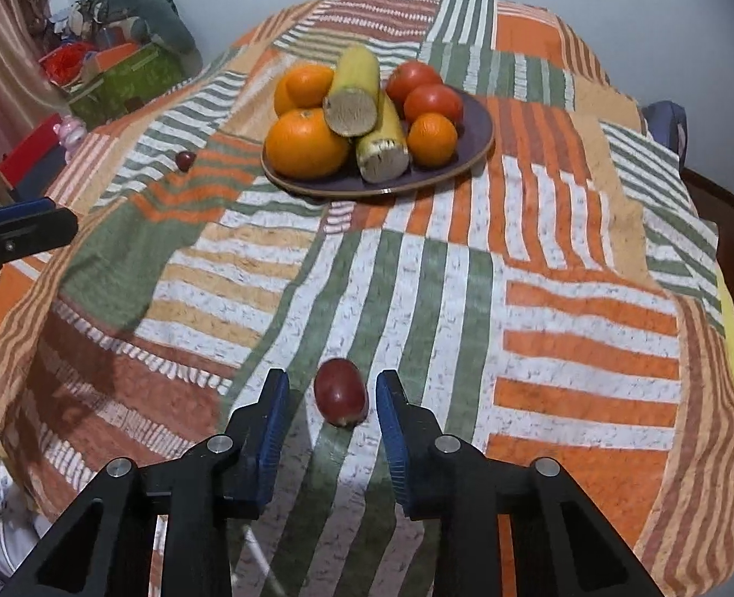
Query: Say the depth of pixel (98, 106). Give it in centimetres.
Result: 96.1 cm
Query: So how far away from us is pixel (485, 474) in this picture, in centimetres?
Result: 6.6 cm
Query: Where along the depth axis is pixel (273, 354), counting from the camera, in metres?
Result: 0.149 m
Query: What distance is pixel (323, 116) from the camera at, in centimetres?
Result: 20.8 cm
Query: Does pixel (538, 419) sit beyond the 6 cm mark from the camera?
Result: Yep
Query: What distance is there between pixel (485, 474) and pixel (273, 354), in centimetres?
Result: 11.0 cm
